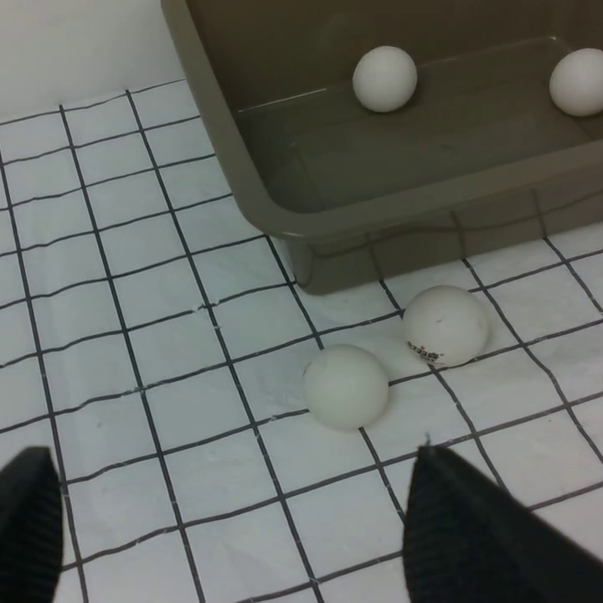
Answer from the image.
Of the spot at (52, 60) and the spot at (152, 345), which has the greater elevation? The spot at (52, 60)
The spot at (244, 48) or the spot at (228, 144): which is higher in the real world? The spot at (228, 144)
